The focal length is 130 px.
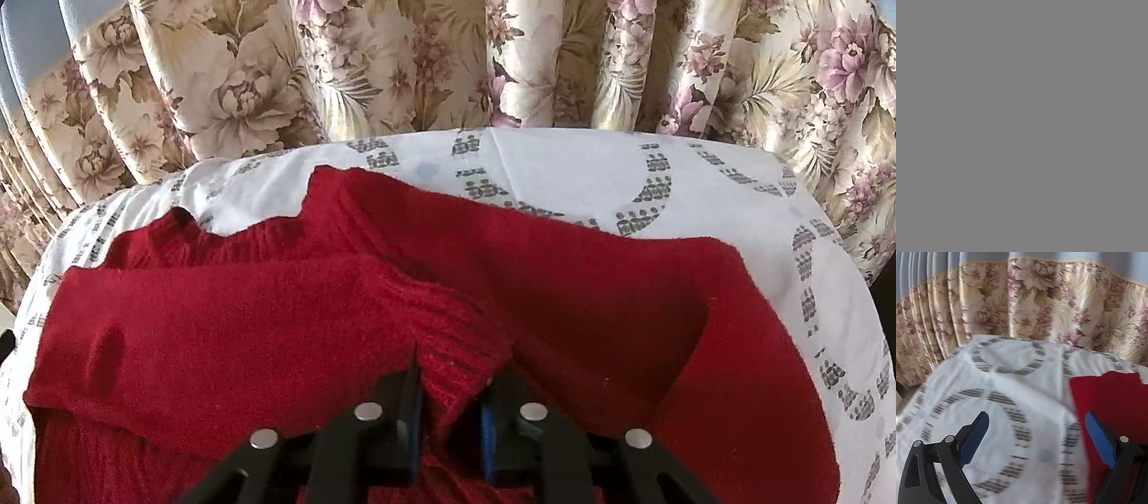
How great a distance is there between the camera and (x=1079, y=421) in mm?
159

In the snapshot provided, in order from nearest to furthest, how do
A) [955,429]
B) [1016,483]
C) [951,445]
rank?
[951,445] → [1016,483] → [955,429]

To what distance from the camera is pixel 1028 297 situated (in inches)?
15.21

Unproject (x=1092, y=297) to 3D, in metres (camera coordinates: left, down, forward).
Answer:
(-0.191, -0.230, 0.272)

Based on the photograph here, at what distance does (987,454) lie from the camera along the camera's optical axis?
133 mm

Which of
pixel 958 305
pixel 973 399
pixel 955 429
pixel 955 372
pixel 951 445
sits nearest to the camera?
pixel 951 445

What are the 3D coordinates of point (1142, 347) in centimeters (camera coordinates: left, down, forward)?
(-41.5, -10.7, 29.5)

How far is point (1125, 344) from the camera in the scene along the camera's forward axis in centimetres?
34.7

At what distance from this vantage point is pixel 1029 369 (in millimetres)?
246

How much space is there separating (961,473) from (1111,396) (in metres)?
0.206

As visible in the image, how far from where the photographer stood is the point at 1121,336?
1.155 feet

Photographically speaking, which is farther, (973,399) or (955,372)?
(955,372)

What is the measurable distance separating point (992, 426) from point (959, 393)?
0.289 ft

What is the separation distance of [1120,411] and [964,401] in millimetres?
243

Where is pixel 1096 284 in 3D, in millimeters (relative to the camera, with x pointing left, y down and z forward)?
(-195, -261, 241)

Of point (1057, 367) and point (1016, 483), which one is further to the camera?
point (1057, 367)

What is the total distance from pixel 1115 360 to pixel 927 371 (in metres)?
1.248

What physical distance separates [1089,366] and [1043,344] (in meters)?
0.127

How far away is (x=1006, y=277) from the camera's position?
15.95 inches

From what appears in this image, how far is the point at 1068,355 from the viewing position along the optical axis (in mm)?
278

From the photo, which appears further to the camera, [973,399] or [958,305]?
[958,305]

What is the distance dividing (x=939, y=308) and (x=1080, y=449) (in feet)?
2.227

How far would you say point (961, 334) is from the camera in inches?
20.68
